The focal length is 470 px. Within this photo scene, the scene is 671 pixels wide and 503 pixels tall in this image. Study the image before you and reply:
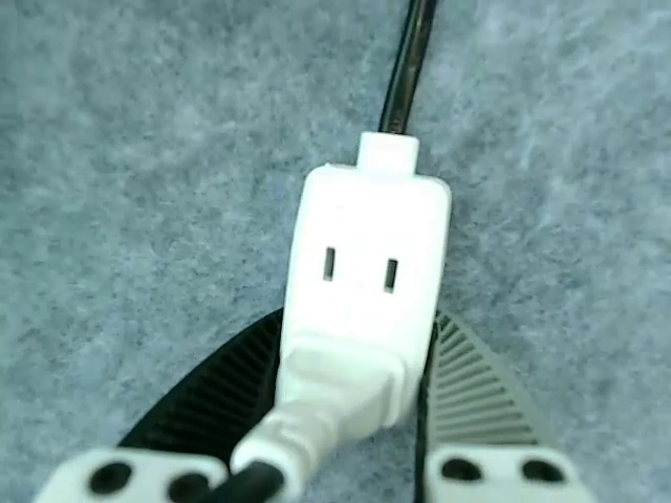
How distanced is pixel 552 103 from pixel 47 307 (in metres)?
0.131

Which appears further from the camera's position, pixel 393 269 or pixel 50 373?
pixel 50 373

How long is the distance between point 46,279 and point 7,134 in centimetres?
3.6

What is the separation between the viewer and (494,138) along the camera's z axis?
4.06 inches

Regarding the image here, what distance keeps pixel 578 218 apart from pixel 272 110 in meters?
0.074

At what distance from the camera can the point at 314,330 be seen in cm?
9.9

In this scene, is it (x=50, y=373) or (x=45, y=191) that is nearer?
(x=45, y=191)

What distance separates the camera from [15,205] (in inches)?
4.42

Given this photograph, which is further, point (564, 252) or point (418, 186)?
point (564, 252)

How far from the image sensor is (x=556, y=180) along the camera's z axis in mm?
107

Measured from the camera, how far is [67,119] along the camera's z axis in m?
0.104

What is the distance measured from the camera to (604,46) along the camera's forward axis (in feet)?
0.312

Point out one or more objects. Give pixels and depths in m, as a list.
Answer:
- outlet socket [368,225]: 0.092 m
- plug [333,393]: 0.088 m

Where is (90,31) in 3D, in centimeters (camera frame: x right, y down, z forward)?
(-5.0, -4.5, 9.6)

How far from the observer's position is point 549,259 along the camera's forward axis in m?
0.115

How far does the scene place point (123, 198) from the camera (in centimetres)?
11.0

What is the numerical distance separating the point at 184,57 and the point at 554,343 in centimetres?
11.3

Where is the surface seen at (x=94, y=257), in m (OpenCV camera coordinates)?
(-0.059, 0.001, 0.117)
